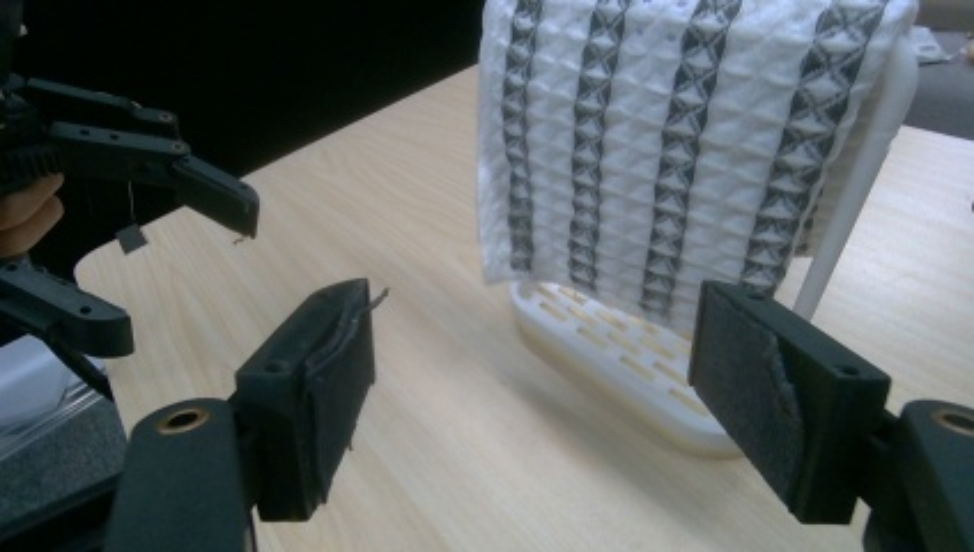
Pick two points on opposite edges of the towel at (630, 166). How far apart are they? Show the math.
Actual size ≈ 13.5 cm
Opposite edges: (478, 166), (830, 166)
Size in pixels = 830 − 478 = 352 px
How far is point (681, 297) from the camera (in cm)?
20.8
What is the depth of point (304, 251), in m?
0.41
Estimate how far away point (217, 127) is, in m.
1.04
